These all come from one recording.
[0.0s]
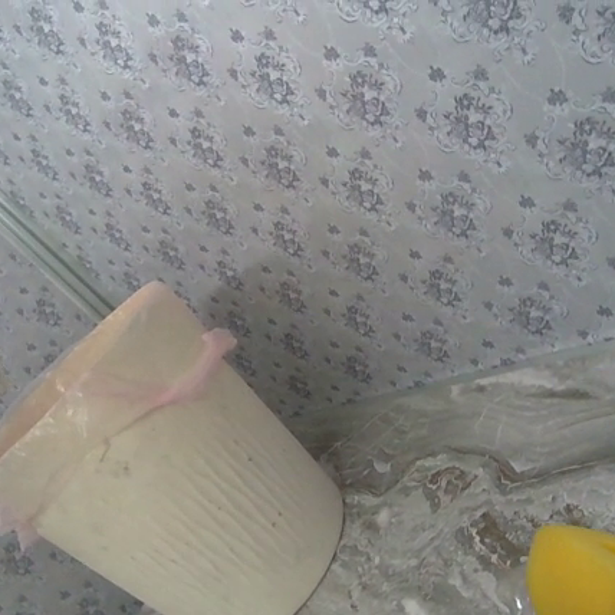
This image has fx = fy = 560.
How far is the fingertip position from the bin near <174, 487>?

The Euclidean distance from the gripper fingertips to the bin near <174, 487> is 38.3 centimetres.

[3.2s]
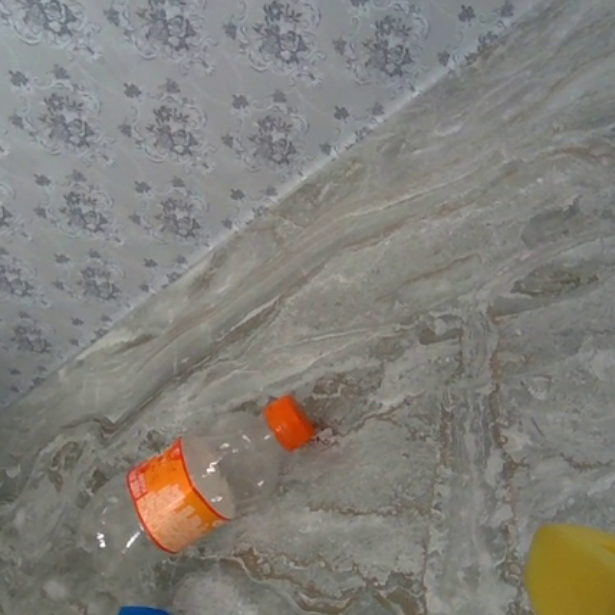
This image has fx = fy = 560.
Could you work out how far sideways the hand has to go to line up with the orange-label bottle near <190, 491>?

Taken left-right from the claw, the orange-label bottle near <190, 491> is located 3.2 centimetres to the left.

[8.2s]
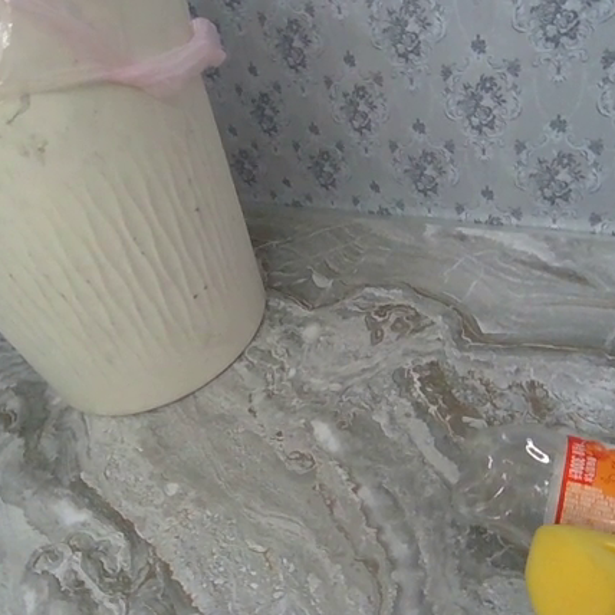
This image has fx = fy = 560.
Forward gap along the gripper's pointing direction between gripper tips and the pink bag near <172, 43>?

The approach depth from the fingertips to the pink bag near <172, 43> is about 31.7 centimetres.

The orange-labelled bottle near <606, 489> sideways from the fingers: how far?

The side-to-side move that centers the gripper on the orange-labelled bottle near <606, 489> is 15.9 centimetres to the right.

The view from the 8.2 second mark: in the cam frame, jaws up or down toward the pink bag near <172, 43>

For pointing at the pink bag near <172, 43>, the required shift in the wrist image is up.

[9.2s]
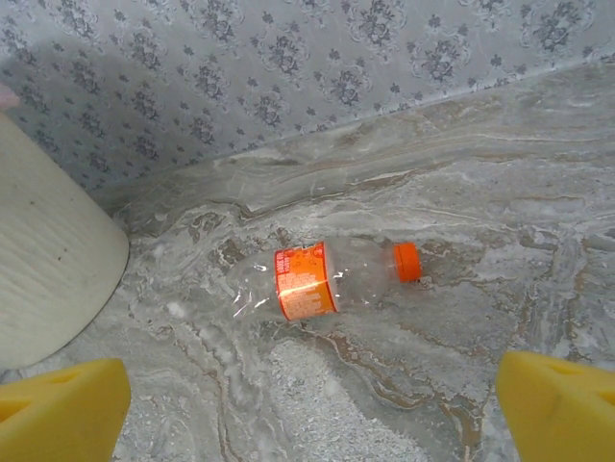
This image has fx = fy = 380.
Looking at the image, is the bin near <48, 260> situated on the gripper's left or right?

To reach the bin near <48, 260>, the hand has to go left.

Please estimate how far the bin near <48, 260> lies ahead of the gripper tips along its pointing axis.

To be level with the bin near <48, 260>, the gripper must still advance 26.9 centimetres.

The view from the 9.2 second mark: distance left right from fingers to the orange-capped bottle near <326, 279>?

The left/right gap between the gripper fingers and the orange-capped bottle near <326, 279> measures 1.3 centimetres to the right.

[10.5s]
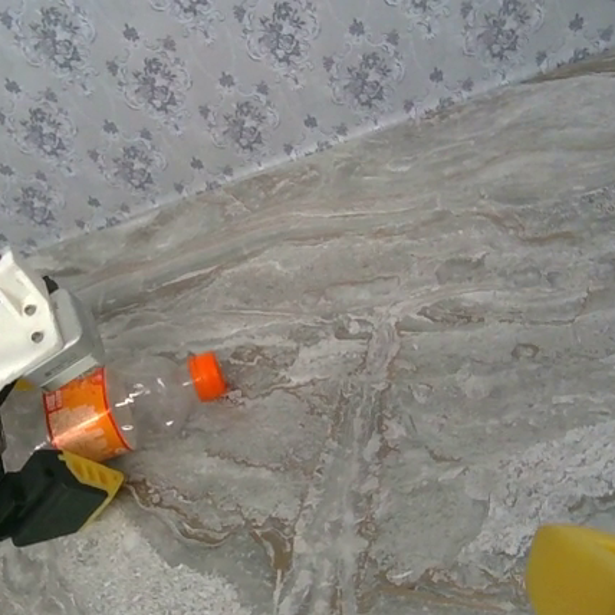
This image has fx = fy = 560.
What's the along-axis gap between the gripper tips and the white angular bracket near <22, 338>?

Measured along the approach axis, the fingertips are short of the white angular bracket near <22, 338> by 19.1 centimetres.

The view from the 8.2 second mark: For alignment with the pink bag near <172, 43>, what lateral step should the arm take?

The off-center distance of the pink bag near <172, 43> from the gripper centerline is 4.4 centimetres to the left.

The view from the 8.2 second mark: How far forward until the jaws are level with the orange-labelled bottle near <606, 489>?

The remaining forward travel before the fingers are even with the orange-labelled bottle near <606, 489> is 12.5 centimetres.

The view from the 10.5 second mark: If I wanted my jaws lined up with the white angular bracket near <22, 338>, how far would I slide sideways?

The left-right offset of the white angular bracket near <22, 338> with respect to the end effector is 11.4 centimetres to the left.

